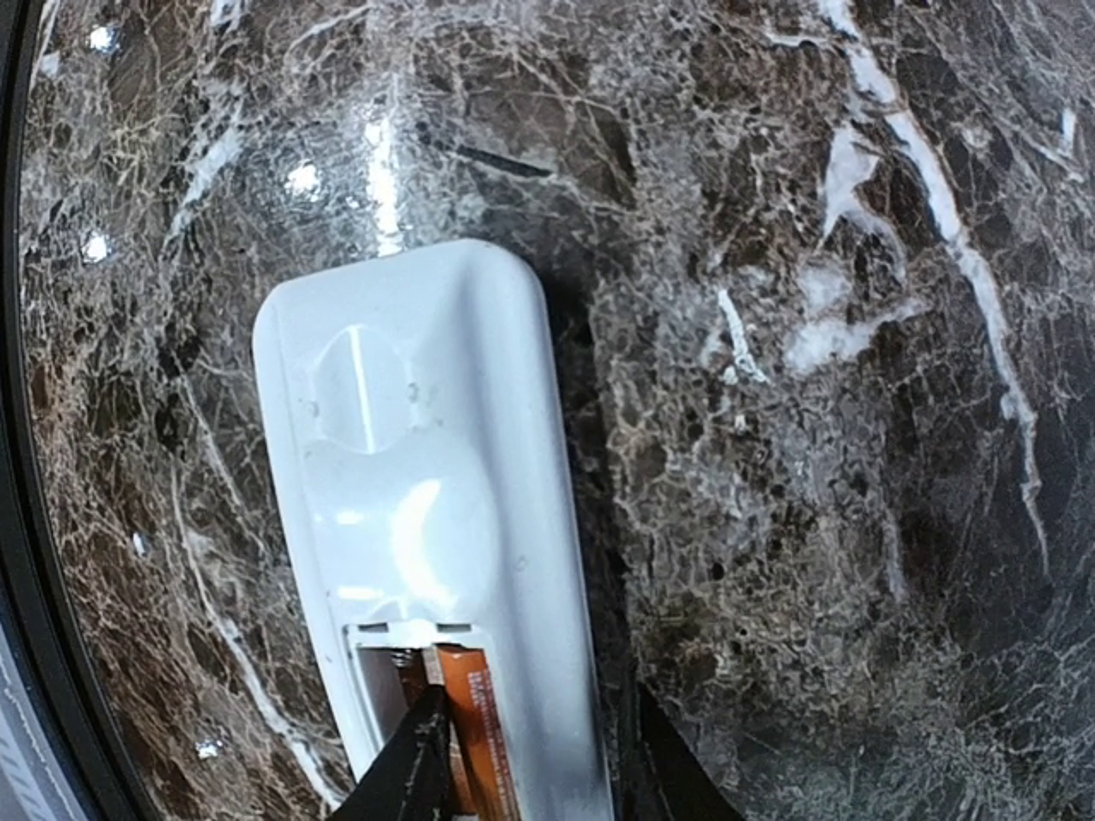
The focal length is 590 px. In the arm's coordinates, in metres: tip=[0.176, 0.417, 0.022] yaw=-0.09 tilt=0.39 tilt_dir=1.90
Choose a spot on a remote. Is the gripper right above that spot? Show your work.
Remote: at (531, 779)
Where the gripper would land: (533, 709)
Error right in the image ≈ 0.002 m
Error up in the image ≈ -0.008 m
Image right, in the arm's axes = (cos(yaw), sin(yaw)) = (cos(-0.09), sin(-0.09)) = (0.996, -0.090)
Image up, in the arm's axes = (-sin(yaw), cos(yaw)) = (0.090, 0.996)
Move = error right × image right + error up × image up = 0.002 × (0.996, -0.090) + (-0.008) × (0.090, 0.996) = (0.001, -0.008) m
New position = tip + move = (0.176, 0.417) + (0.001, -0.008) = (0.177, 0.409) m
Distance to move = √(0.001² + (-0.008)²) = 0.008 m
Lined up (within 0.02 m)? 0.008 < 0.02, so yes
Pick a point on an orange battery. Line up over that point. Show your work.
Orange battery: at (474, 727)
Where the gripper would land: (533, 709)
Error right in the image ≈ -0.007 m
Error up in the image ≈ 0.002 m
Image right, in the arm's axes = (cos(yaw), sin(yaw)) = (cos(-0.09), sin(-0.09)) = (0.996, -0.090)
Image up, in the arm's axes = (-sin(yaw), cos(yaw)) = (0.090, 0.996)
Move = error right × image right + error up × image up = -0.007 × (0.996, -0.090) + 0.002 × (0.090, 0.996) = (-0.007, 0.003) m
New position = tip + move = (0.176, 0.417) + (-0.007, 0.003) = (0.169, 0.420) m
Distance to move = √((-0.007)² + 0.003²) = 0.008 m
Lined up to begin with (within 0.02 m)? 0.008 < 0.02, so yes
